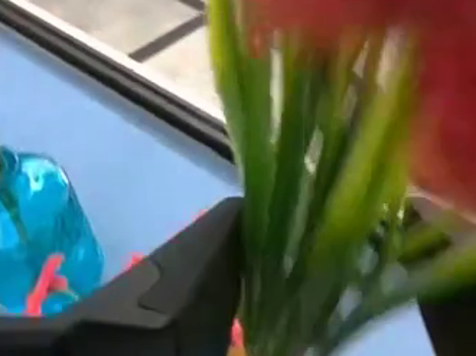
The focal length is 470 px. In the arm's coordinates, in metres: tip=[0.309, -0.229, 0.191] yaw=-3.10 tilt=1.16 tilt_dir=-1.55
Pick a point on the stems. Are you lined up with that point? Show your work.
Stems: at (315, 245)
Spot straight below the gripper: (335, 220)
Error right in the picture ≈ -0.007 m
Error up in the picture ≈ -0.017 m
Picture right, in the arm's axes = (cos(yaw), sin(yaw)) = (cos(-3.10), sin(-3.10)) = (-0.999, -0.042)
Picture up, in the arm's axes = (-sin(yaw), cos(yaw)) = (0.042, -0.999)
Move = error right · picture right + error up · picture up = -0.007 · (-0.999, -0.042) + (-0.017) · (0.042, -0.999) = (0.006, 0.017) m
Target = tip + move = (0.309, -0.229) + (0.006, 0.017) = (0.315, -0.212) m
Length of the move = √(0.006² + 0.017²) = 0.018 m
Lined up (within 0.02 m)? 0.018 < 0.02, so yes
